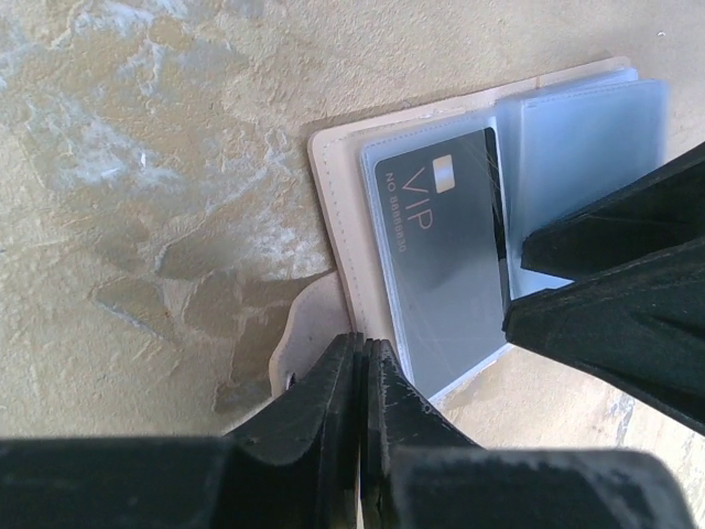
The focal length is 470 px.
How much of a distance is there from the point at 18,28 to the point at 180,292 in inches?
2.53

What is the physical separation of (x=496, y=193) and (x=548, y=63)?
6.0 cm

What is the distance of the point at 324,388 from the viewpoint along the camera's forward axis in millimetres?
98

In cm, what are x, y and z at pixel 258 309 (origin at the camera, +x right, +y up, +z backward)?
(-2.7, -1.3, -13.7)

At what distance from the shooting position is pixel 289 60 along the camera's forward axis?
5.07 inches

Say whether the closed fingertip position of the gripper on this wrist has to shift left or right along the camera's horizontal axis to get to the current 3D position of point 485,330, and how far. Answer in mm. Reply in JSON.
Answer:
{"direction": "right", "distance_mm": 47}

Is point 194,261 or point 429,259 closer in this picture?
point 194,261

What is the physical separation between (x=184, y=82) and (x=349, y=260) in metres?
0.065

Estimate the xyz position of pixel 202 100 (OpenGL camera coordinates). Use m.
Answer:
(-0.037, 0.040, -0.120)

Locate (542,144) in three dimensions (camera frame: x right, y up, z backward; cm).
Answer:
(6.9, 4.3, -16.7)

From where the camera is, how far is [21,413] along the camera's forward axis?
0.112 meters

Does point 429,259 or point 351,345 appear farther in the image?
point 429,259

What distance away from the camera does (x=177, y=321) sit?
126 mm

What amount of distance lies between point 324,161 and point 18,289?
0.079 metres

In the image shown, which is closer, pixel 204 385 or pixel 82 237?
pixel 82 237

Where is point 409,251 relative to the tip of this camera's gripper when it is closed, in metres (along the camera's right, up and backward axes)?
(0.015, 0.030, -0.007)

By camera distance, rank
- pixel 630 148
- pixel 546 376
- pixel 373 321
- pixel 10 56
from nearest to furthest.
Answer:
pixel 10 56 < pixel 373 321 < pixel 630 148 < pixel 546 376

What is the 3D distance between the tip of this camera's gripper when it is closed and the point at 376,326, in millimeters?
11

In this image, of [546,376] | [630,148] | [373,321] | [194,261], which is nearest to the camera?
[194,261]

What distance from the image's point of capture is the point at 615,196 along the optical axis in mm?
153

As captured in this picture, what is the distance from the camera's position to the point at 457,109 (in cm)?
16.0

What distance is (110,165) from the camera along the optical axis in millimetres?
112

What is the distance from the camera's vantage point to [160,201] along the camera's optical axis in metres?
0.119

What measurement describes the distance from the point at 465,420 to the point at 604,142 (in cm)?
12.5

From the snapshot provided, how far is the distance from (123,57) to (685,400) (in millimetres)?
163

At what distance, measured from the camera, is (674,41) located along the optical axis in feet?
0.742

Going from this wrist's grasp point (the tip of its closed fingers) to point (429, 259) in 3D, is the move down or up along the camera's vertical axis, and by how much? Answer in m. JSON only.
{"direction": "up", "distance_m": 0.027}
